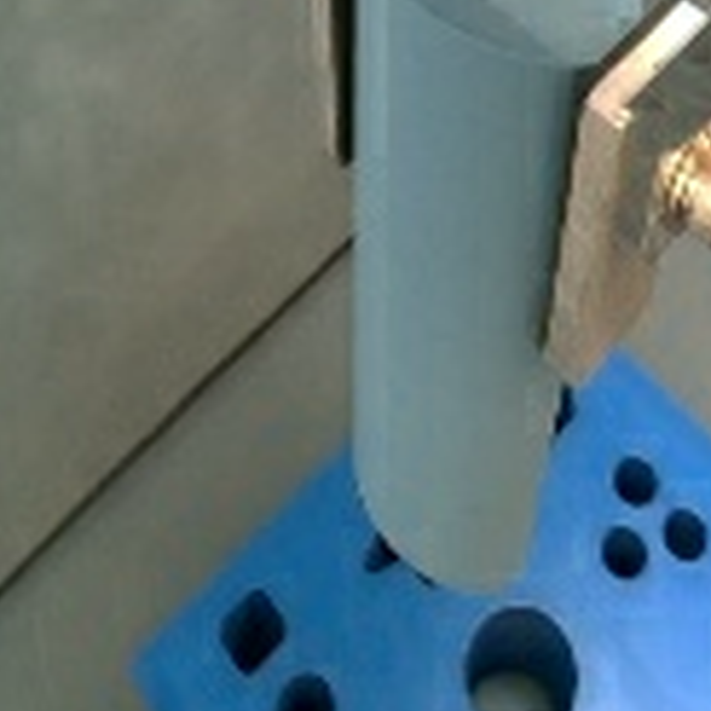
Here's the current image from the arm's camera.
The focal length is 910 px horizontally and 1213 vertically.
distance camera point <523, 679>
It's 0.39 m away.
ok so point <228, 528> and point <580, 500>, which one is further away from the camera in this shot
It would be point <228, 528>.
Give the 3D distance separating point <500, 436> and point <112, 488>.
0.33 m or so.
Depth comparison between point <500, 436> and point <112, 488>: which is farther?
Point <112, 488> is the farther one.
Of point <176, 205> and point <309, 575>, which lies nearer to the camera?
Should be point <309, 575>.
